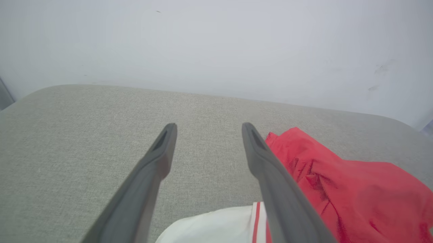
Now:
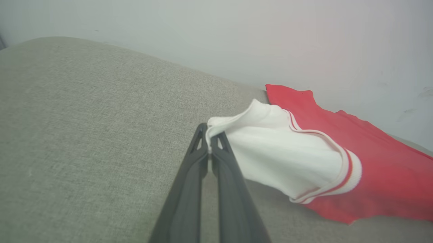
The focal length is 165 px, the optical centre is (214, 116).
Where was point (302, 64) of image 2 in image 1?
[257, 68]
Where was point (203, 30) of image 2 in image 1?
[168, 58]
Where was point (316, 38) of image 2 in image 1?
[260, 45]
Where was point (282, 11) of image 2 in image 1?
[225, 31]
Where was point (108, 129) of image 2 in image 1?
[88, 140]
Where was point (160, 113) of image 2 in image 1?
[126, 125]
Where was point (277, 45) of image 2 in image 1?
[231, 58]
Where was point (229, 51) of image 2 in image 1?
[193, 70]
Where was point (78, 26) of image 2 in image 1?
[70, 74]
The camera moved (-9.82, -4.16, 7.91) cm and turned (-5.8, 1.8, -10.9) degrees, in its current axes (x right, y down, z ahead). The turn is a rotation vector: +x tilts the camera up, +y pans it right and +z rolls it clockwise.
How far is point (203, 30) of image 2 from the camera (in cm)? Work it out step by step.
Same point in image 1: (168, 58)
Lens distortion: small
Without the rotation = (168, 58) rotated by (5.8, -1.8, 10.9) degrees = (174, 29)
Parallax in x = 174 - 203 = -29 px
Pixels from centre = 174 - 214 = -40 px
Depth = (focal length × move right - pixels from centre × move ahead) / parallax = (165 × (-9.82) - (-40) × 7.91) / (-29) = (-1620.3 - (-316.4)) / (-29) = -1303.9 / (-29) = 45.0 cm
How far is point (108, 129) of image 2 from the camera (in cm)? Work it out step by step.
Same point in image 1: (88, 140)
Lens distortion: small
Without the rotation = (88, 140) rotated by (5.8, -1.8, 10.9) degrees = (79, 98)
Parallax in y = 98 - 129 = -31 px
Pixels from centre = 98 - 116 = -18 px
Depth = (focal length × move down - pixels from centre × move ahead) / parallax = (165 × (-4.16) - (-18) × 7.91) / (-31) = (-686.4 - (-142.38)) / (-31) = -544.02 / (-31) = 17.5 cm
